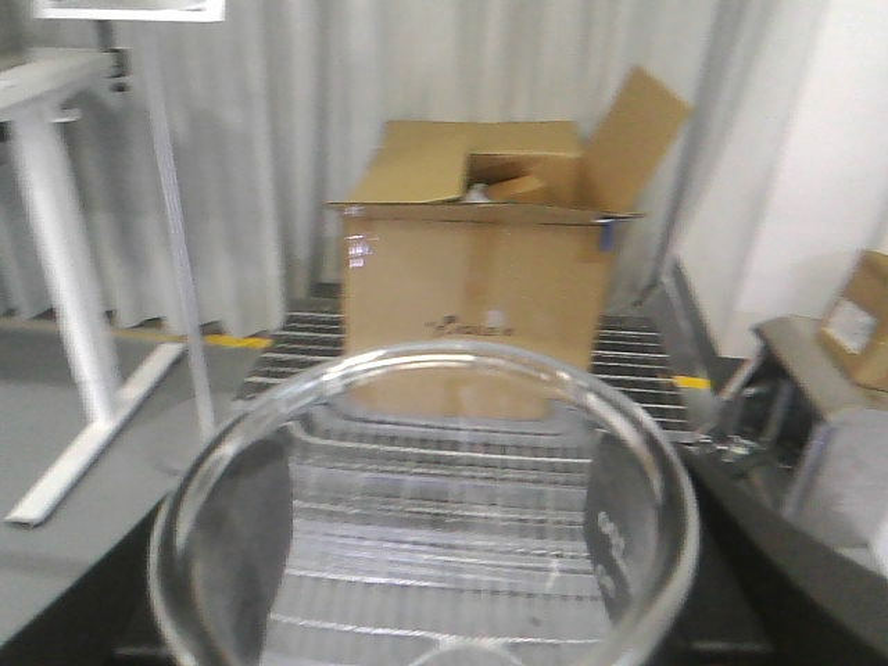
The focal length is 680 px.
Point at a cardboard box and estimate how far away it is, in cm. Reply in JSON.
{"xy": [514, 271], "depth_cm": 126.6}
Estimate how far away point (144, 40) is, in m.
1.205
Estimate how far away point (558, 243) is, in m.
1.236
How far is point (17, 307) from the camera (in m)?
2.070
